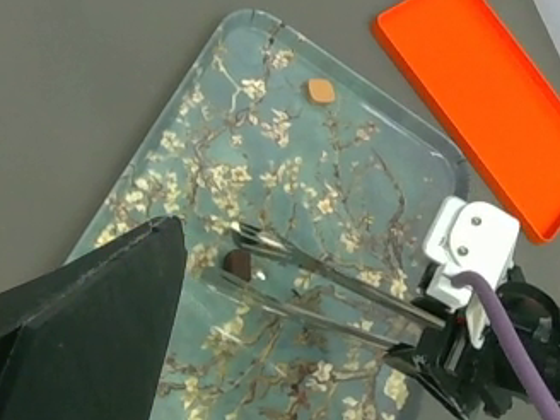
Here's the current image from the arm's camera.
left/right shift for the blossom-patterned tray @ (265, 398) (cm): left: 8.2
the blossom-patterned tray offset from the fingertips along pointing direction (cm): 9.6
